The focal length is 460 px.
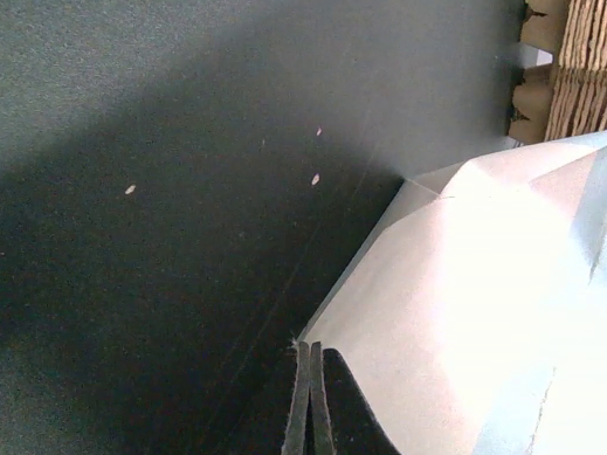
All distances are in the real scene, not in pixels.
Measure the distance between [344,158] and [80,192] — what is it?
11.2 cm

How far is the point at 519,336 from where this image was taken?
154mm

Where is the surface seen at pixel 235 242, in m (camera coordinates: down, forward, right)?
(0.004, 0.136, -0.020)

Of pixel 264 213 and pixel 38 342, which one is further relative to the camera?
pixel 264 213

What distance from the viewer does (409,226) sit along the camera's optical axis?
0.678ft

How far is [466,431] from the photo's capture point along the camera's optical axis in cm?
13.8

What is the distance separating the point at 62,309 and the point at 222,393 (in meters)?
0.072

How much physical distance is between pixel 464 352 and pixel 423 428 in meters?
0.029

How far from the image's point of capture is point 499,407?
140mm

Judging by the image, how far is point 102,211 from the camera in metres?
0.095

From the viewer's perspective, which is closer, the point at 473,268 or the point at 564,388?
the point at 564,388

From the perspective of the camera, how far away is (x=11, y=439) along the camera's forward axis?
91 millimetres

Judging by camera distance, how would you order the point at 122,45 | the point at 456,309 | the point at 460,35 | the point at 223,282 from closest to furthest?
the point at 122,45 → the point at 223,282 → the point at 456,309 → the point at 460,35

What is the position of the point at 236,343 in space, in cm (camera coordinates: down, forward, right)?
(3.8, 15.1, -2.2)

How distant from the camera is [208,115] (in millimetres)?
114

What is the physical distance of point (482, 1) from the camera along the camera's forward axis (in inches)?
11.51

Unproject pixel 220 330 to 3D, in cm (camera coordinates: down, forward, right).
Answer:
(3.1, 14.1, -2.5)

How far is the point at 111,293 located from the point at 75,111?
1.59 inches

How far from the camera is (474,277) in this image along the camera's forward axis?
17.2 centimetres

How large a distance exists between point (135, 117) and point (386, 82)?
130mm

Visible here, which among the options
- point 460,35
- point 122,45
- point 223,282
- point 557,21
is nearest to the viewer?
point 122,45

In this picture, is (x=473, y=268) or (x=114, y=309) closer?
(x=114, y=309)

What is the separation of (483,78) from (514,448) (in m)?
0.285
